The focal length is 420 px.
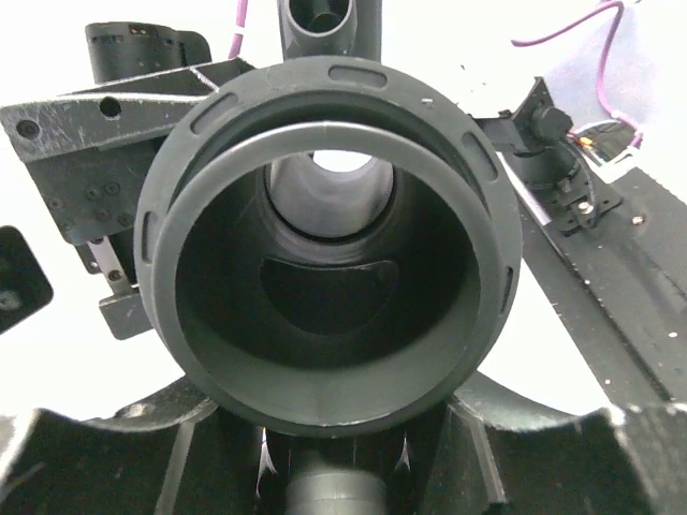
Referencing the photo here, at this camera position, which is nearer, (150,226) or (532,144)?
(150,226)

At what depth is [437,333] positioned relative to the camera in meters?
0.09

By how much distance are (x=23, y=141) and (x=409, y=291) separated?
0.16 m

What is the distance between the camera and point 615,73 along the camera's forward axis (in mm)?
580

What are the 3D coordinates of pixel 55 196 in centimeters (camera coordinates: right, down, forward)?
(-12.6, -3.0, 18.2)

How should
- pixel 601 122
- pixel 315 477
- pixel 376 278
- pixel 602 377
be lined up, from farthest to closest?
1. pixel 601 122
2. pixel 602 377
3. pixel 376 278
4. pixel 315 477

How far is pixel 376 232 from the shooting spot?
127 millimetres

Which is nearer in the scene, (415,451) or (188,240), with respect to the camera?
(188,240)

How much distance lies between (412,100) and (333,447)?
0.249 ft

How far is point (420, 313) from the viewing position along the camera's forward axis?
0.335ft

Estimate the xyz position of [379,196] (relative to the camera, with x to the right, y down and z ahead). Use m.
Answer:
(0.010, -0.022, 0.134)

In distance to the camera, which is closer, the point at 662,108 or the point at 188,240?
the point at 188,240

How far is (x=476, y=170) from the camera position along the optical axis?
0.240 feet

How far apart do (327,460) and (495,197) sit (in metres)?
0.07

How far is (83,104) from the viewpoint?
16.0 cm

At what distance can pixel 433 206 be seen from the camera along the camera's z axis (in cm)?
9.6

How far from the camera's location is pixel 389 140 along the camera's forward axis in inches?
2.60

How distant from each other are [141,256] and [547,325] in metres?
0.43

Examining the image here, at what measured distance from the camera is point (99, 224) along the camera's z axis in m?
0.19

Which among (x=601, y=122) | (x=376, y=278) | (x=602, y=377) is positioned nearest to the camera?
(x=376, y=278)

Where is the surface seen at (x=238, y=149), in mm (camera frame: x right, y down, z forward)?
(-16, -18, 64)

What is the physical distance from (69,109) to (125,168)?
32 mm

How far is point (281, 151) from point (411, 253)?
0.06 meters
